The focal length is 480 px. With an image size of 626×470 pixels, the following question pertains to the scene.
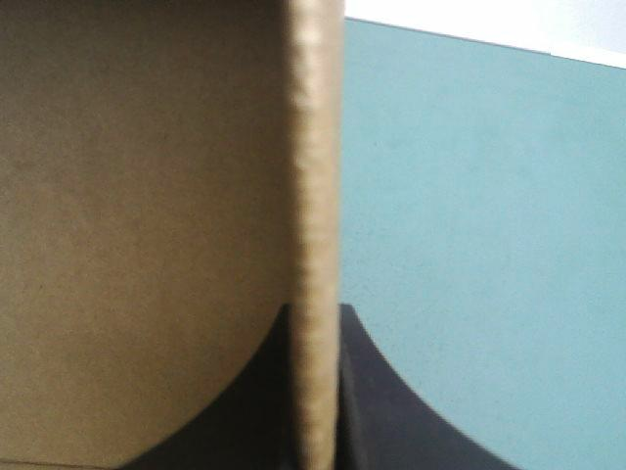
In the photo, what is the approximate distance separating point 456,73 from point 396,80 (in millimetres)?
62

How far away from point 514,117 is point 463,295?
189mm

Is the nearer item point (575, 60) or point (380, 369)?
point (380, 369)

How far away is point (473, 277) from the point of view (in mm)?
430

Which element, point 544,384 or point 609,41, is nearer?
point 544,384

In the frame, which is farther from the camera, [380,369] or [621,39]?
[621,39]

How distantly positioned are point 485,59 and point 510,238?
0.190m

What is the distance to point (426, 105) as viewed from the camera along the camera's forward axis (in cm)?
48.1

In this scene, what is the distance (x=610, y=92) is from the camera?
0.500m

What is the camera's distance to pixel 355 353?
93 millimetres

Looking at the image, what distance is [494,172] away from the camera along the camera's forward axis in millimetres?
463

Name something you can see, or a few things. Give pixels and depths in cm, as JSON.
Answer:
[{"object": "teal-green cover", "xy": [469, 196], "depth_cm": 45.5}]

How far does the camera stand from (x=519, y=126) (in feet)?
1.576

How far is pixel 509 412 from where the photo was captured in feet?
1.301

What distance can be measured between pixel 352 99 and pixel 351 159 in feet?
0.209

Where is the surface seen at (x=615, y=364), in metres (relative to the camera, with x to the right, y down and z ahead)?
(0.258, 0.130, 0.414)

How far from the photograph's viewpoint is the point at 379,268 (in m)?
0.427

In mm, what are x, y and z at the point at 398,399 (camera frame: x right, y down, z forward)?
(14, 30, 78)
